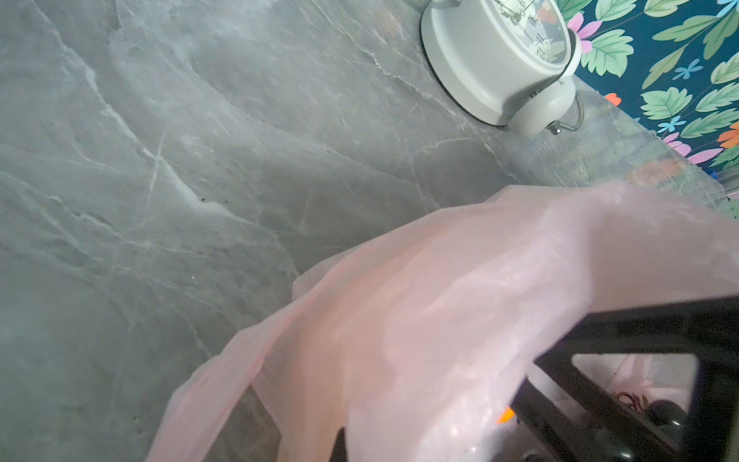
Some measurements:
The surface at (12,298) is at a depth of 104 millimeters.
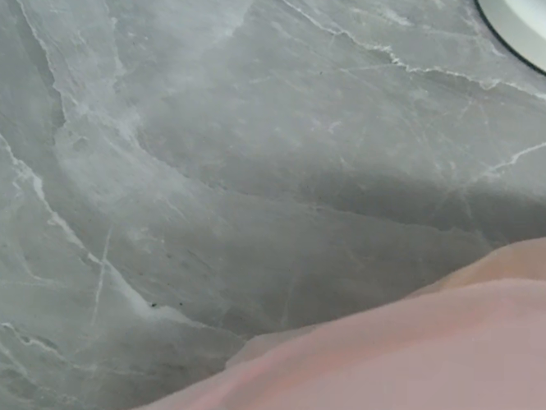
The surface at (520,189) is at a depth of 239 millimeters.
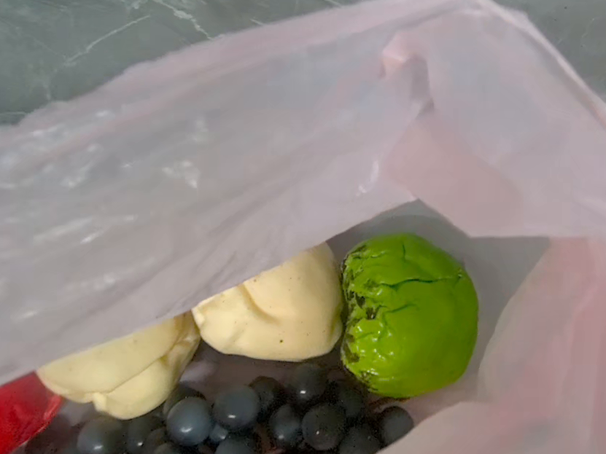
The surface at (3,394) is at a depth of 238 millimeters.
